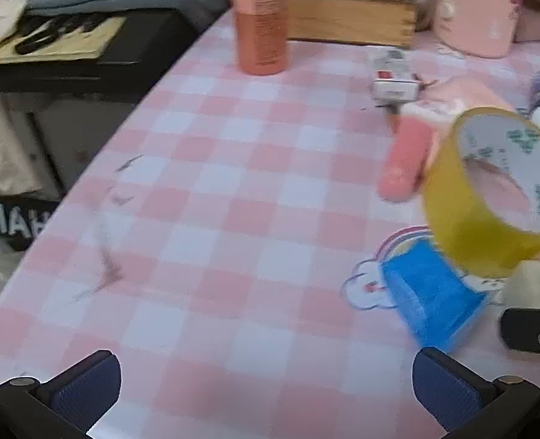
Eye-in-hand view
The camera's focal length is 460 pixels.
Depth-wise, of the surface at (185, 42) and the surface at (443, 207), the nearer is the surface at (443, 207).
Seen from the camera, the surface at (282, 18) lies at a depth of 13.3 inches.
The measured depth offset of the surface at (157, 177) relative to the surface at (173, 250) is 1.6 inches.
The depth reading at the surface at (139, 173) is 11.4 inches.
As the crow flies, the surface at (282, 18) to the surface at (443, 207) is 8.0 inches.
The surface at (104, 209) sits 10.6 inches from the camera.
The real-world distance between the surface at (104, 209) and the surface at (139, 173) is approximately 1.4 inches.
